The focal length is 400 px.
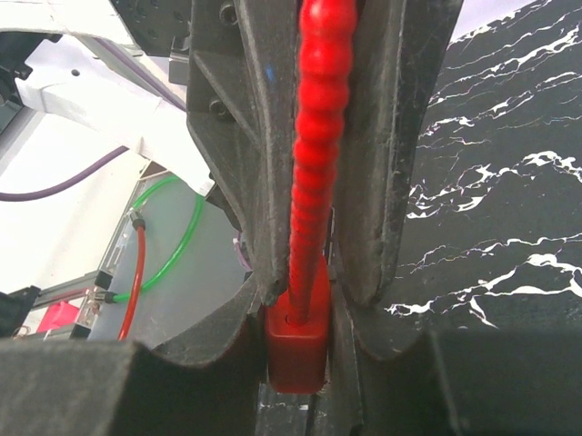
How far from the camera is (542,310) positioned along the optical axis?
0.957 feet

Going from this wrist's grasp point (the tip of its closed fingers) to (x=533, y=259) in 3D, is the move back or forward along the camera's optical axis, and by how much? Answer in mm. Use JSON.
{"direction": "forward", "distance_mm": 167}

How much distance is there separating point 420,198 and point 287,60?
1.192ft

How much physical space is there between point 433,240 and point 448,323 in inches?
3.44

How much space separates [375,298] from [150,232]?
2.445 feet

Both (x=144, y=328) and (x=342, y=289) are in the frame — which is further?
(x=144, y=328)

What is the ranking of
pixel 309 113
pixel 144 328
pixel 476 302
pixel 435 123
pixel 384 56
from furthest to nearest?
1. pixel 144 328
2. pixel 435 123
3. pixel 476 302
4. pixel 384 56
5. pixel 309 113

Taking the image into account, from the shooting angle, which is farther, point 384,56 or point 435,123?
point 435,123

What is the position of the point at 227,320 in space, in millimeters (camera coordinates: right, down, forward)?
(-14, 23, 90)

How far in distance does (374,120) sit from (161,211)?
2.508ft

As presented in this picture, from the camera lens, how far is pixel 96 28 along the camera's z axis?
25.6 cm

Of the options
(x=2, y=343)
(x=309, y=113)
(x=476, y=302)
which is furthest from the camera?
(x=476, y=302)

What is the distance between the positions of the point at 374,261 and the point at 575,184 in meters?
0.330

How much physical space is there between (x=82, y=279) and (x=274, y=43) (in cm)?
85.3

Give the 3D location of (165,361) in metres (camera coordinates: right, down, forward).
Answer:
(-0.013, 0.015, 0.042)

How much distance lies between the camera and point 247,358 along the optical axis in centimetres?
8.3

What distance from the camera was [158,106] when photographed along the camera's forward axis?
39.1 cm

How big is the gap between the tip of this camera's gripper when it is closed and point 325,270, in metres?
0.030

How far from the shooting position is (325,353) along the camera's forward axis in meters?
0.108

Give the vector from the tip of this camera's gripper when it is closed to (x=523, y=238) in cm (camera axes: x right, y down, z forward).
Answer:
(19.6, -0.3, 18.1)

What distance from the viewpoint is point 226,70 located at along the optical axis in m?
0.121

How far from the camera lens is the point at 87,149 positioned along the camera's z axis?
2.168 m

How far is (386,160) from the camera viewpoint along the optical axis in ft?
0.295

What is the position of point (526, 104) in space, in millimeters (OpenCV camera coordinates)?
(246, -118, 401)

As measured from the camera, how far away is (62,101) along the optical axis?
1.193ft

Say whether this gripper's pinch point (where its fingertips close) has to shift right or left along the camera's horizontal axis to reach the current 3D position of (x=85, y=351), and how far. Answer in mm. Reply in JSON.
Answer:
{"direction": "left", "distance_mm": 21}
